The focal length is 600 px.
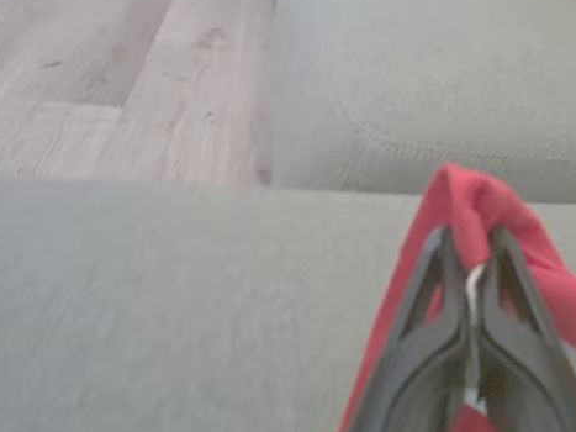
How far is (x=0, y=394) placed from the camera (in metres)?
0.234

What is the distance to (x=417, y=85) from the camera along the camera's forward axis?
556mm

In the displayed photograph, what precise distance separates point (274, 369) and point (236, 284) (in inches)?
2.07

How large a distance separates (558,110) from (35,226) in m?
0.453

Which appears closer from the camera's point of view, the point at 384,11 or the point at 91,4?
the point at 384,11

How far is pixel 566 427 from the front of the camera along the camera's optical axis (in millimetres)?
64

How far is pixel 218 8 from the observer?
1.613 m

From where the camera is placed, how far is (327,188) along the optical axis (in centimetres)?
54.1

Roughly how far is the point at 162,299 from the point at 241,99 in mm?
987

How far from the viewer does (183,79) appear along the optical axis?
49.95 inches

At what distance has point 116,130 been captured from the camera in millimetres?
1097

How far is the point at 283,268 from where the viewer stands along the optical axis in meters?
0.294

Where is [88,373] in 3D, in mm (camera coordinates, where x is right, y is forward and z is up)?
(-67, 241, -55)

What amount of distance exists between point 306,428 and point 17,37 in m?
1.309

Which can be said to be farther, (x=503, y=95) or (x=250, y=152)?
(x=250, y=152)

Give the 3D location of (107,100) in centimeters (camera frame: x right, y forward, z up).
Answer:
(-30.1, 117.5, 20.2)

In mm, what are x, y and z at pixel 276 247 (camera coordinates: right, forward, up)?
(-4, 308, -15)

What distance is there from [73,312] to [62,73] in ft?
3.498

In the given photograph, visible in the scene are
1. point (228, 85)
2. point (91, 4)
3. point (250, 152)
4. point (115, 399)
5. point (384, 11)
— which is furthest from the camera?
point (91, 4)

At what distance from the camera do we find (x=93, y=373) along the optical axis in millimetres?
241

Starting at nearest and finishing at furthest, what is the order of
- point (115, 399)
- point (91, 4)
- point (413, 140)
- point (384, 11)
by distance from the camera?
point (115, 399), point (413, 140), point (384, 11), point (91, 4)

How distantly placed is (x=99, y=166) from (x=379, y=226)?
0.742 meters

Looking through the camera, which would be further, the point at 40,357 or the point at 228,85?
the point at 228,85
